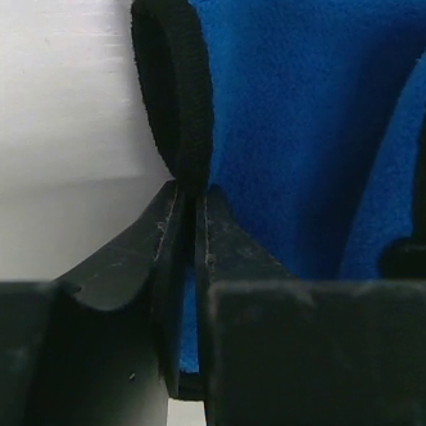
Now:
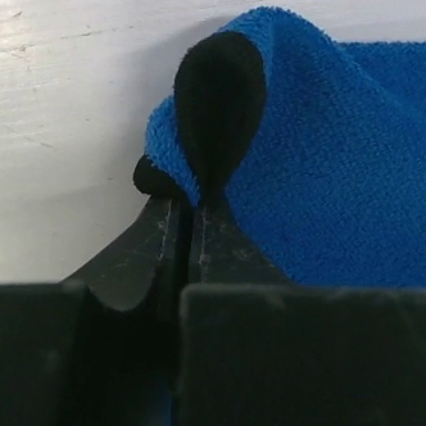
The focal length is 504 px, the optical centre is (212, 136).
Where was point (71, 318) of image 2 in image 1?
on the gripper
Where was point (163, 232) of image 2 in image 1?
on the gripper
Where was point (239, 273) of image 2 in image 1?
on the gripper
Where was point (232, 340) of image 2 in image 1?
on the gripper
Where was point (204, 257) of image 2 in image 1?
on the gripper
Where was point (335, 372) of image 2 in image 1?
on the gripper
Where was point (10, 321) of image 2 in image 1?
on the gripper
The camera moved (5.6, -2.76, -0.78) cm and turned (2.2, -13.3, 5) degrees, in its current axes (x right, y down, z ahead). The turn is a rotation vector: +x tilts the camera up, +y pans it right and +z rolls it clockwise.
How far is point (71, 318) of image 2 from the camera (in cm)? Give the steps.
Same point in image 1: it moves with the camera, so can't triangulate
Estimated depth ≈ 3.7 cm
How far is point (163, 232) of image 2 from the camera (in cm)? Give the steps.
Same point in image 1: it moves with the camera, so can't triangulate
Estimated depth ≈ 10.1 cm
